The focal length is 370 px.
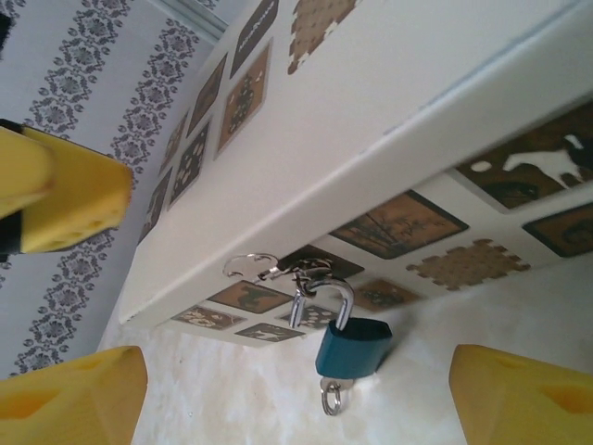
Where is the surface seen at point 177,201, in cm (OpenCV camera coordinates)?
(-5.6, -1.2, 17.0)

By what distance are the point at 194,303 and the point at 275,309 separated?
1.34 inches

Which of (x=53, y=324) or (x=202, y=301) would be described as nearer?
(x=202, y=301)

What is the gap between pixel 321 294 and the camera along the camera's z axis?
14.0 cm

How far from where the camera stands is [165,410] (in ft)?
0.999

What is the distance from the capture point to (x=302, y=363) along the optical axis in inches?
7.42

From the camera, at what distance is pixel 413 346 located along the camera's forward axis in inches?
5.53

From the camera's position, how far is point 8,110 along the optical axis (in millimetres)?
600

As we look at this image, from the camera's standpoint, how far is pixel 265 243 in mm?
102

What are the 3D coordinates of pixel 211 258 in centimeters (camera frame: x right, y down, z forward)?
(-2.6, 1.0, 11.3)

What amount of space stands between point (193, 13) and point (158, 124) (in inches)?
9.26

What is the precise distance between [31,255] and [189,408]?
525 mm

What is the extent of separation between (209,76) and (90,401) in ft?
0.626

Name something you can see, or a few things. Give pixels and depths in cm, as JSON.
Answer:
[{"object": "padlock", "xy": [352, 346], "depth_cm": 13.4}]

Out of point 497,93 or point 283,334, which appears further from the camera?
point 283,334

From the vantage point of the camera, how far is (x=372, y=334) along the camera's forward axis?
0.138 m

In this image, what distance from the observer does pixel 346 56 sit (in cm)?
8.6

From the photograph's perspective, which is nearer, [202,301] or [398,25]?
[398,25]
